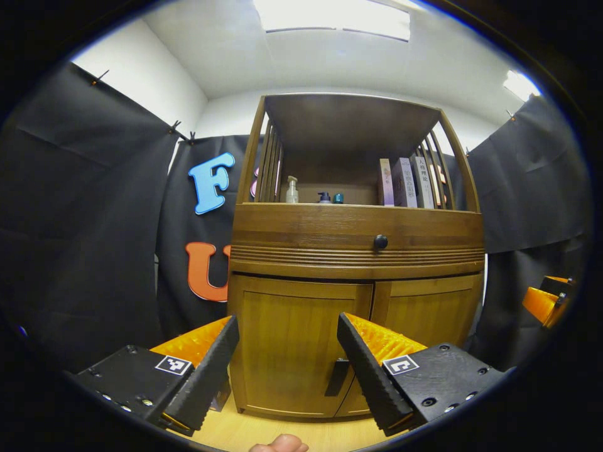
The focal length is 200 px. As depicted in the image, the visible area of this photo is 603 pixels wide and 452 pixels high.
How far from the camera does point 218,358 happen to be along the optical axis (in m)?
0.085

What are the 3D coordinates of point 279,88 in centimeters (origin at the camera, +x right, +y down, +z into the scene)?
(-20.0, -151.9, 150.6)

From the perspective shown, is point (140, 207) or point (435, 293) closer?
point (435, 293)

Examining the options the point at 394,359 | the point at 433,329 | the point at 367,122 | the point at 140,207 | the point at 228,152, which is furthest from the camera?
the point at 228,152

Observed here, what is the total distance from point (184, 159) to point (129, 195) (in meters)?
0.384

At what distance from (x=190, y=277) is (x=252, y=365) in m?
0.598

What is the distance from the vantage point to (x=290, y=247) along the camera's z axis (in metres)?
0.342

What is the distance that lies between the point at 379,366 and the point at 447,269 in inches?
13.48

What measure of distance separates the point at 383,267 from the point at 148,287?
0.925 meters

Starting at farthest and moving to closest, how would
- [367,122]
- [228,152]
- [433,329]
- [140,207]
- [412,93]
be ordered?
1. [412,93]
2. [228,152]
3. [140,207]
4. [367,122]
5. [433,329]

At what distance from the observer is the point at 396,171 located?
0.609 metres

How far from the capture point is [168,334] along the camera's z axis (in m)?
0.703

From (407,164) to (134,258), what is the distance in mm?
1122

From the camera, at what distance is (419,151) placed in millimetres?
623

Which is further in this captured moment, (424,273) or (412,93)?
(412,93)

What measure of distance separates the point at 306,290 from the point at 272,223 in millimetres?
147

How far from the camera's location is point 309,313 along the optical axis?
12.75 inches

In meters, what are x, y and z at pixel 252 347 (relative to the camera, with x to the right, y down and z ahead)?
(-0.095, 0.272, 0.320)

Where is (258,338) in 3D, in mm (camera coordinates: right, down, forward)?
(-81, 245, 322)

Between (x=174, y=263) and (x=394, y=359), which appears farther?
(x=174, y=263)

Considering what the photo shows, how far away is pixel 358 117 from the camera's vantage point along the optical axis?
0.543 meters

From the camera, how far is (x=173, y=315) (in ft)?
2.370

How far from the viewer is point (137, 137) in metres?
0.570
